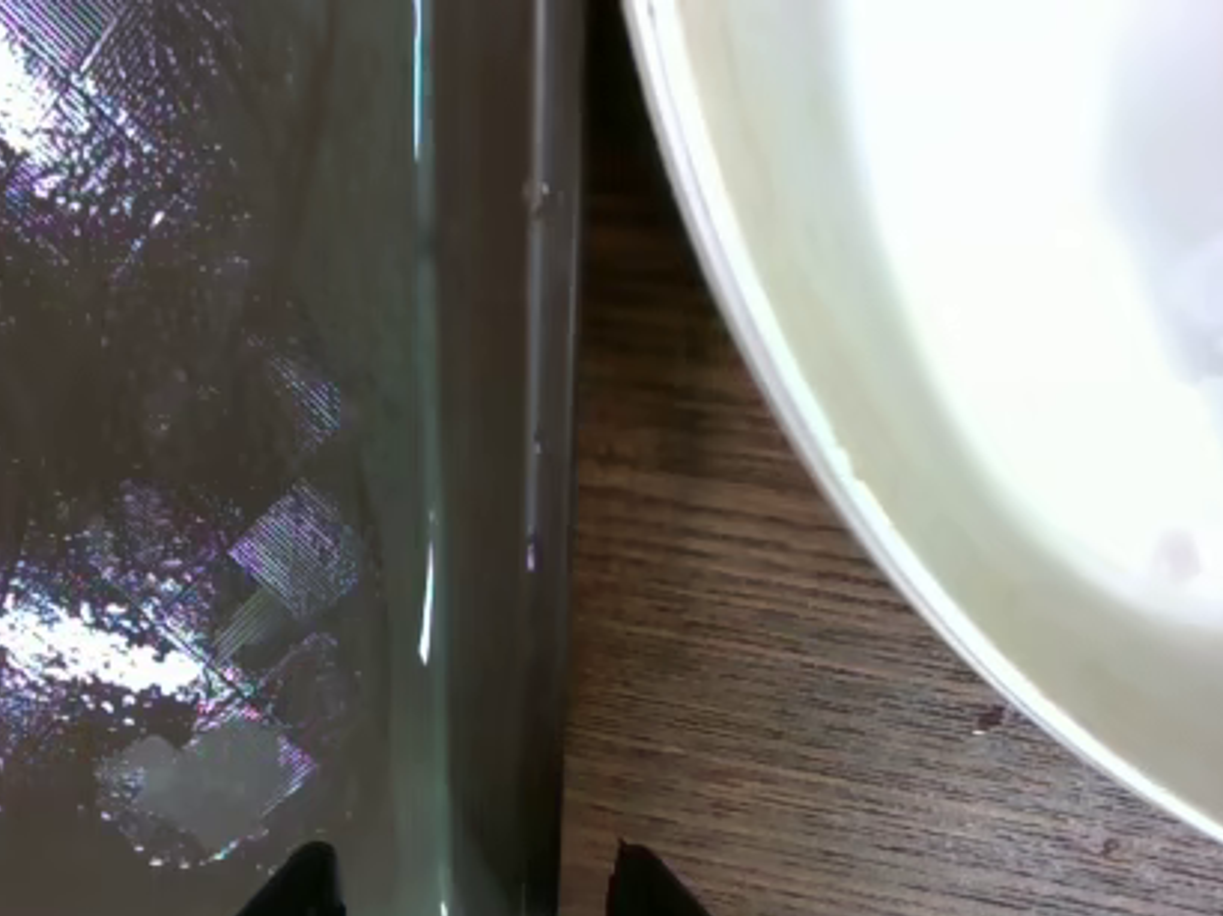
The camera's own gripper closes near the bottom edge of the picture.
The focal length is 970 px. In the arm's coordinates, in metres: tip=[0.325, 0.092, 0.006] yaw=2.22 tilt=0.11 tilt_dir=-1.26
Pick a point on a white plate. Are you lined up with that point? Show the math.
White plate: pixel (1021, 332)
Going straight down, the gripper lands at: (488, 788)
Error right in the picture ~ 0.043 m
Error up in the picture ~ 0.054 m
Picture right, in the arm's axes = (cos(yaw), sin(yaw)) = (cos(2.22), sin(2.22)) = (-0.605, 0.797)
Picture up, in the arm's axes = (-sin(yaw), cos(yaw)) = (-0.797, -0.605)
Move = error right * picture right + error up * picture up = 0.043 * (-0.605, 0.797) + 0.054 * (-0.797, -0.605) = (-0.069, 0.002) m
New position = tip + move = (0.325, 0.092) + (-0.069, 0.002) = (0.256, 0.094) m
Distance to move = sqrt((-0.069)**2 + 0.002**2) = 0.069 m
Lined up (within 0.02 m)? 0.069 >= 0.02, so no
